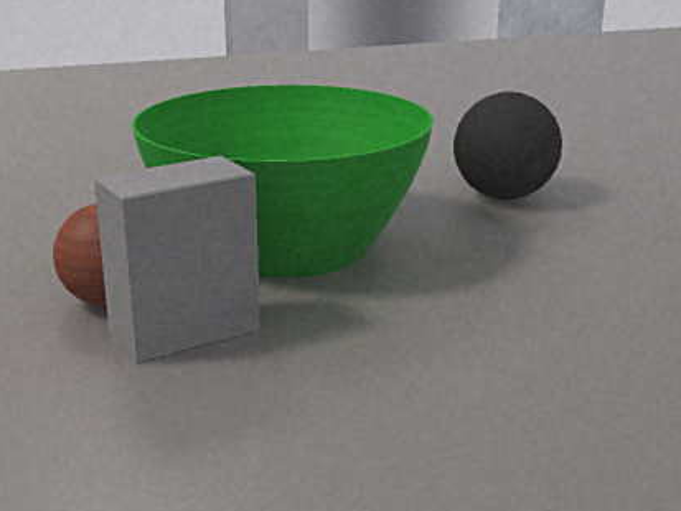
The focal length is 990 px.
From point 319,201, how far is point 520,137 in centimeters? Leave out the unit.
14.6
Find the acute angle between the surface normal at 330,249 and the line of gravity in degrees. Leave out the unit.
59
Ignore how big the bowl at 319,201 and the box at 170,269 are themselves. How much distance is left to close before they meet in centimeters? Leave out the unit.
0.4
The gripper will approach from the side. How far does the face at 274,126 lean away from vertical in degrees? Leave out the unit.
21
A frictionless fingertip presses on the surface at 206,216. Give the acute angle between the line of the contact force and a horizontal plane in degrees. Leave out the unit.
0
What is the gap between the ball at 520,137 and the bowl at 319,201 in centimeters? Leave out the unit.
4.5
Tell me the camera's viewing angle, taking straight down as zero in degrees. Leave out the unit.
68
